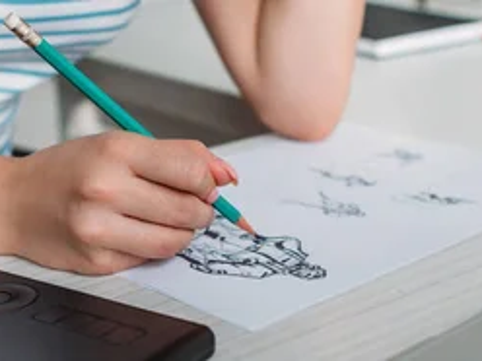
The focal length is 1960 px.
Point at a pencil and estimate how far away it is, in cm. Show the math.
Pixel: (102, 99)
Edge pixels: (6, 16), (253, 233)
Size in the image = sqrt((253 - 6)**2 + (233 - 16)**2) = 329 px
Real size ~ 17.4 cm
Depth = focal length * real size / size in the image = 1960 * 17.4 / 329 = 103.7 cm
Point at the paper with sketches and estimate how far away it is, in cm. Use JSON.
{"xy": [341, 222], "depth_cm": 111.4}
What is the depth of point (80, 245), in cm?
102.4
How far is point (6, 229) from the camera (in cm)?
105.0
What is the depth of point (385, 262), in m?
1.046
